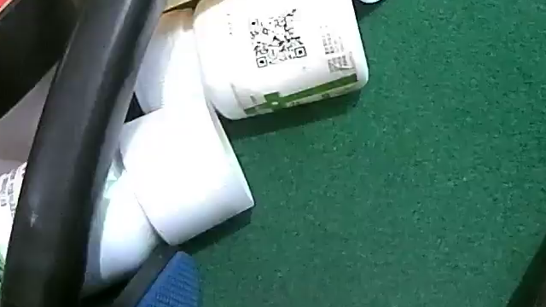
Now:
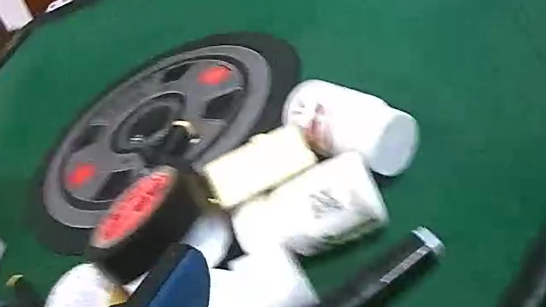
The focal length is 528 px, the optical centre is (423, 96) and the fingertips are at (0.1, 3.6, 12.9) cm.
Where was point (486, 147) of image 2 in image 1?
out of view
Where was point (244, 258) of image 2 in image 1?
[146, 120]
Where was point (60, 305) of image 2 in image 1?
out of view
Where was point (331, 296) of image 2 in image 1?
[269, 192]
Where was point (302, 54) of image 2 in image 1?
out of view
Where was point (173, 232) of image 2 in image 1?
[16, 63]
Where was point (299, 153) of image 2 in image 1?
out of view
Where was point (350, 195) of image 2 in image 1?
[320, 36]
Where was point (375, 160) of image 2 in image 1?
out of view
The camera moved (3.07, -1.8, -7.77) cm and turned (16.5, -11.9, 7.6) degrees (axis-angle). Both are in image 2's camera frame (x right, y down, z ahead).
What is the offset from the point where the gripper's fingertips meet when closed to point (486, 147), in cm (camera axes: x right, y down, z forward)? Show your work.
Same point in image 1: out of view, so can't triangulate
Estimated depth ~ 24.8 cm
Right of the camera = (x - centre x) * depth / focal length = (486 - 423) * 24.8 / 528 = 3.0 cm
Down from the camera = (y - centre y) * depth / focal length = (147 - 96) * 24.8 / 528 = 2.4 cm
Offset = (right, down, depth) - fingertips = (3.0, 2.4, 24.8) - (0.1, 3.6, 12.9) = (2.9, -1.2, 11.9) cm
Between the fingers? no
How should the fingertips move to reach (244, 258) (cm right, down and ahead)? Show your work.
Same point in image 1: (146, 120)
Lens distortion: too large to triangulate
Estimated depth ~ 18.7 cm
Right of the camera ~ -6.9 cm
Down from the camera ~ 6.2 cm
Offset = (right, down, depth) - fingertips = (-6.9, 6.2, 18.7) - (0.1, 3.6, 12.9) = (-7.0, 2.6, 5.8) cm
Between the fingers? no
